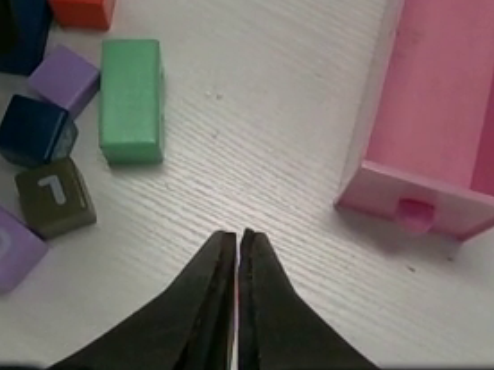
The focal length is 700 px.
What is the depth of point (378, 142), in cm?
38.9
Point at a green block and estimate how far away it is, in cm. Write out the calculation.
Position in the image: (131, 120)
Edges: (131, 40), (131, 163)
Size in pixels = 163 - 40 = 123 px
Physical size ≈ 6.4 cm
Depth = focal length * physical size / size in pixels = 700 * 6.4 / 123 = 36.4 cm
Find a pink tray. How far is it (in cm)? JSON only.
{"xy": [437, 156], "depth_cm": 38.9}
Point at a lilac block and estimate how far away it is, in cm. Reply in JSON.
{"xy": [0, 251], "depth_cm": 32.8}
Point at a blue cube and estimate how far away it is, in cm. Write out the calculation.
Position in the image: (36, 134)
Edges: (1, 121), (71, 150)
Size in pixels = sqrt((71 - 1)^2 + (150 - 121)^2) = 76 px
Physical size ≈ 3.6 cm
Depth = focal length * physical size / size in pixels = 700 * 3.6 / 76 = 33.2 cm
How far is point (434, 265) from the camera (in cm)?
37.2
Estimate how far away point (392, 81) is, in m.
0.399
